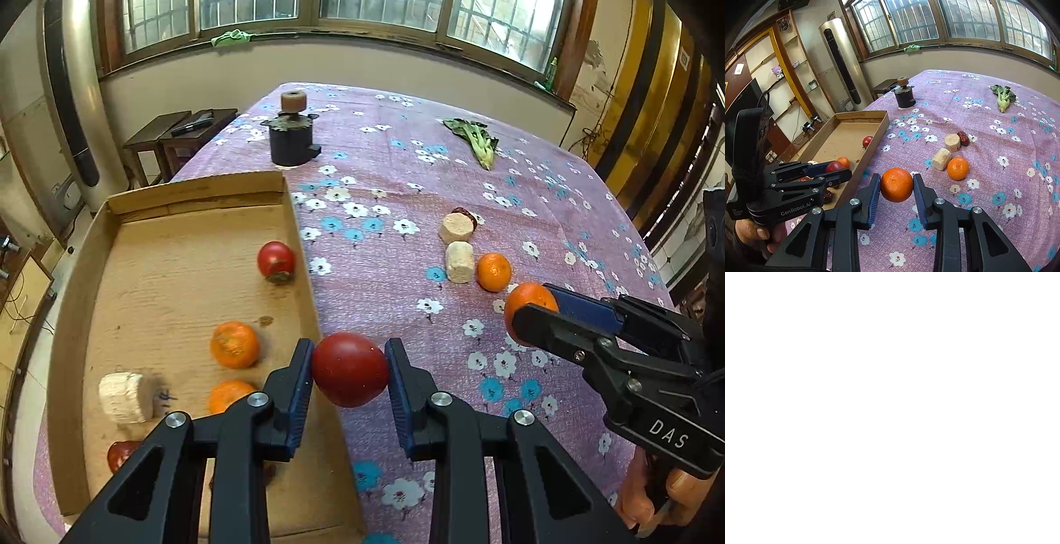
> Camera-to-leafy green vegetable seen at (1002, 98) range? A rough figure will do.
Approximately 27 centimetres.
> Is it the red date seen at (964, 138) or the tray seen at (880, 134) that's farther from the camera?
The tray.
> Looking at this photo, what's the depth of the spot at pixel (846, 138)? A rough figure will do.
Approximately 35 centimetres.
